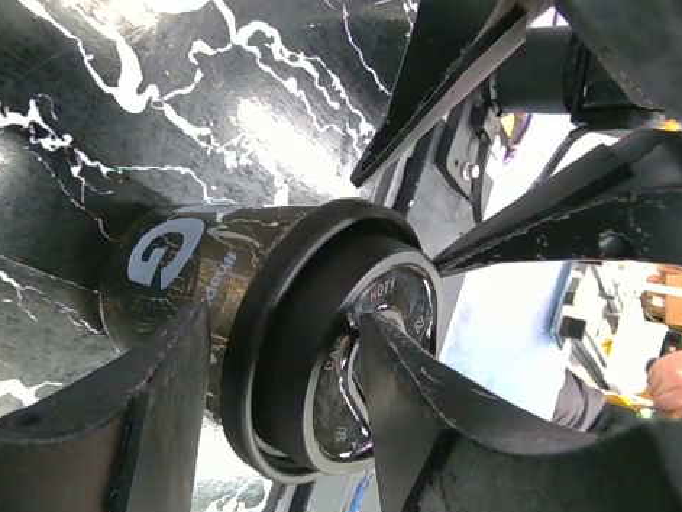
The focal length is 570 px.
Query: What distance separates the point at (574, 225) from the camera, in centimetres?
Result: 13.5 centimetres
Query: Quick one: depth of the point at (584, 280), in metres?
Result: 0.817 metres
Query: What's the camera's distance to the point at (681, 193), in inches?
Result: 4.3 inches
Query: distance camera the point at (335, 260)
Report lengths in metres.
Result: 0.150 metres
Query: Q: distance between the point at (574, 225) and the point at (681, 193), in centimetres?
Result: 2.7 centimetres
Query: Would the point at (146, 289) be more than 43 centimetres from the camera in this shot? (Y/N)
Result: N
